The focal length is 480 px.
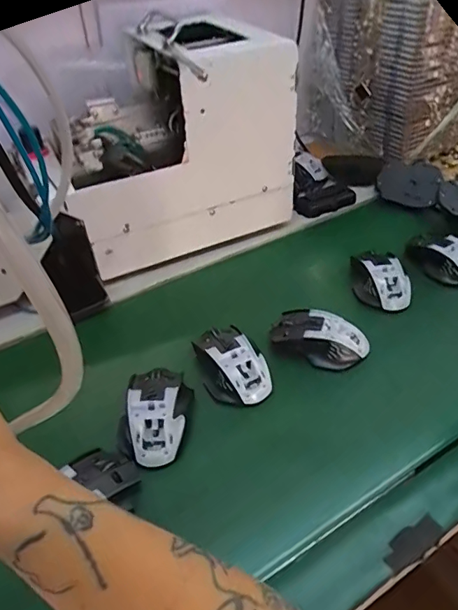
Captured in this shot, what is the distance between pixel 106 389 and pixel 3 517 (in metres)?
0.422

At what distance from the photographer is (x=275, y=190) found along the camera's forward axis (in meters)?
0.741

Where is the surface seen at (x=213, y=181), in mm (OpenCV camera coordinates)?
(-22, -177, 682)

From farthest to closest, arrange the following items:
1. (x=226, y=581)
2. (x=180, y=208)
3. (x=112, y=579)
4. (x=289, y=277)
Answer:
(x=289, y=277) → (x=180, y=208) → (x=226, y=581) → (x=112, y=579)

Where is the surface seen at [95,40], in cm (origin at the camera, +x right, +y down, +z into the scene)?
(-21.9, -43.4, 78.7)

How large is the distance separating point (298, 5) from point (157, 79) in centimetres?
36.3

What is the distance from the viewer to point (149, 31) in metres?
0.701

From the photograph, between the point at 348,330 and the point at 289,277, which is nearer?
the point at 348,330

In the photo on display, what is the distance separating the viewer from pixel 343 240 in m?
0.866

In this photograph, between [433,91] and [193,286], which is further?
[433,91]

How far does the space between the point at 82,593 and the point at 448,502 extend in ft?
1.097

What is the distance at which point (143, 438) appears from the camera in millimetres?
488

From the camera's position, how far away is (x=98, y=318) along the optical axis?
658 mm

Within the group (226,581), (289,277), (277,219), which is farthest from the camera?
(289,277)

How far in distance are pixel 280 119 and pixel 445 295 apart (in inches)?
13.45

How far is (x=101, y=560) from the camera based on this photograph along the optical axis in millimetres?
217

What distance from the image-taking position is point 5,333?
2.162 ft

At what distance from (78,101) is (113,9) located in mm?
152

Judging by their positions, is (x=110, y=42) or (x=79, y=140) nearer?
(x=79, y=140)

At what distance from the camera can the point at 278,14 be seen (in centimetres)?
86.1

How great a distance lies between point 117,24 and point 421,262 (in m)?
0.623

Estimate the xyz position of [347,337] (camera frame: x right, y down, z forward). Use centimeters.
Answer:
(14.3, 3.9, 56.9)

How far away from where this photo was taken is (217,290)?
0.768 metres
